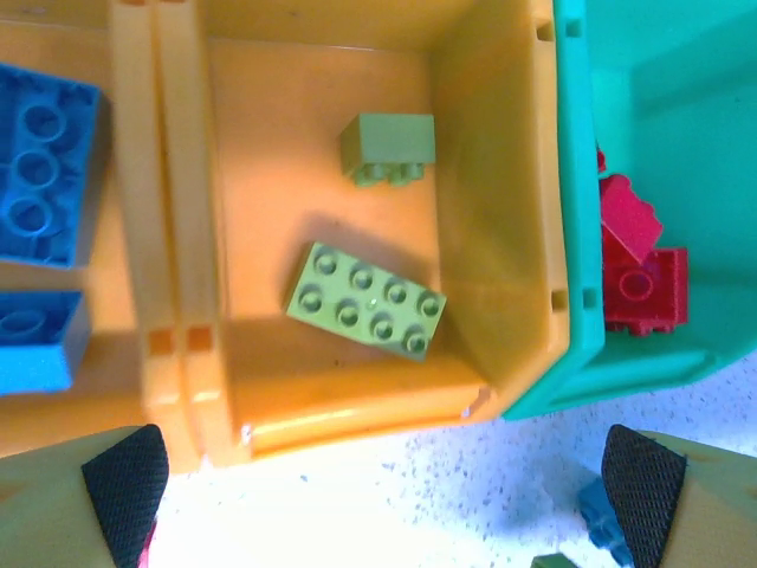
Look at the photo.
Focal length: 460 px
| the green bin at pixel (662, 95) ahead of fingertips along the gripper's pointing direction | 19.2cm. |
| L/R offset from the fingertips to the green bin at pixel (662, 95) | Right: 14.4cm. |
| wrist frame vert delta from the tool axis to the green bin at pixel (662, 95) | Up: 5.2cm. |
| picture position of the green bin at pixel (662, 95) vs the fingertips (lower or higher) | Higher. |
